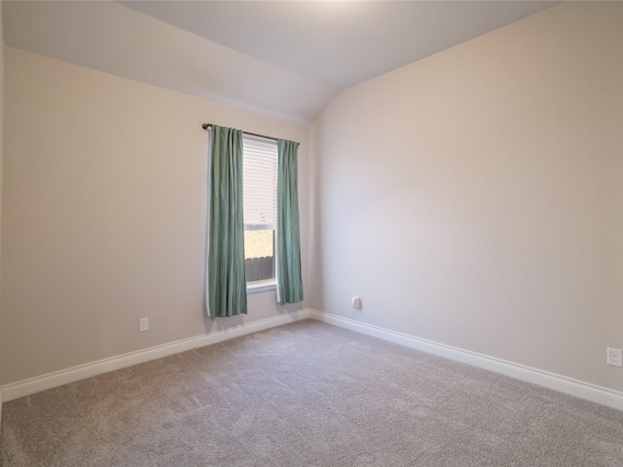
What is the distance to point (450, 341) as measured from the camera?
2984 mm

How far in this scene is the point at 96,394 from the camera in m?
2.44

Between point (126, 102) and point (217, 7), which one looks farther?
point (126, 102)

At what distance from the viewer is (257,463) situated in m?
1.72

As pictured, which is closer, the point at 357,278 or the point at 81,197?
the point at 81,197

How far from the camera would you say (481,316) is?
279 centimetres

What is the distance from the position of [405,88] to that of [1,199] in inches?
134

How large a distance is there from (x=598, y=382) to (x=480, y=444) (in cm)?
112

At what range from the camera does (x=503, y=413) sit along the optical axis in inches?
82.9

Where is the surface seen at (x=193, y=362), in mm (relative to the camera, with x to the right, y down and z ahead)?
(-1044, 1144, 2983)

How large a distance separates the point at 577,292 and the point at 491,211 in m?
0.83

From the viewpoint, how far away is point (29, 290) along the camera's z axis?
2.48m

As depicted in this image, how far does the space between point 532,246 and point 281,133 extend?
2859mm

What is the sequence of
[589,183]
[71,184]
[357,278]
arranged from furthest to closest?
1. [357,278]
2. [71,184]
3. [589,183]

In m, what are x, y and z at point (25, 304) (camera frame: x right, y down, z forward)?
(-2.06, 0.51, 2.47)

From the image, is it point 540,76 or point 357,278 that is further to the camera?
point 357,278

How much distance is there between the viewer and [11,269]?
7.90 ft

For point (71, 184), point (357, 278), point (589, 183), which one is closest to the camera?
point (589, 183)

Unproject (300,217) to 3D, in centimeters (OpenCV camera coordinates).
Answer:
(-14, -21, 428)

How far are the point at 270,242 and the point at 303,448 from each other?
99.9 inches

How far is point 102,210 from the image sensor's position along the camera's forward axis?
9.14ft

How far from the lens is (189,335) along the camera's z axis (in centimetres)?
331

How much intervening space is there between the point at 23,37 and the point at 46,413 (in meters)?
2.55
